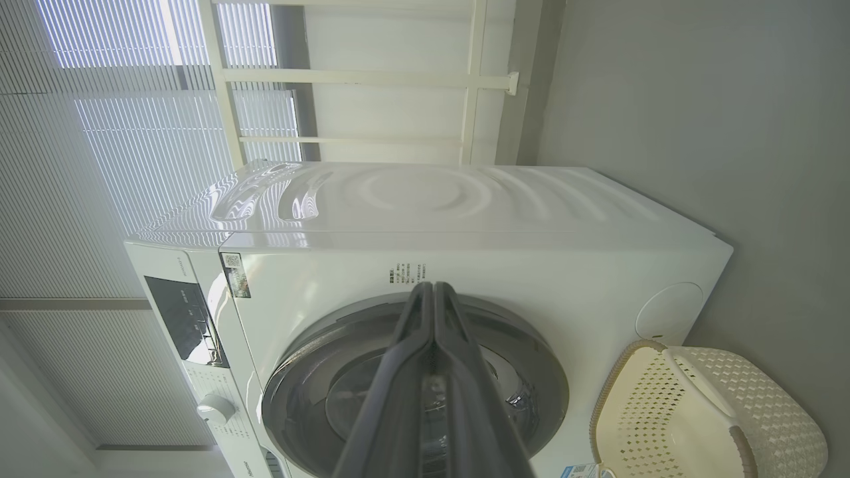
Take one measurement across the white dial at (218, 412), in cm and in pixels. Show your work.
Physical size ≈ 5.2 cm
Endpoints: (202, 399), (228, 420)
Apparent size = sqrt((228 - 202)^2 + (420 - 399)^2) = 33 px
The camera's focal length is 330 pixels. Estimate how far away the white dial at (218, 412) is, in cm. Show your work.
Distance = focal length * physical size / apparent size = 330 * 5.2 / 33 = 52.0 cm
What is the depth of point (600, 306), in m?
0.459
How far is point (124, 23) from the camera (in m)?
1.066
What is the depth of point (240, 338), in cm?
45.0
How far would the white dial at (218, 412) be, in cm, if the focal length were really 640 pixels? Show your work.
Distance = focal length * physical size / apparent size = 640 * 5.2 / 33 = 100.8 cm
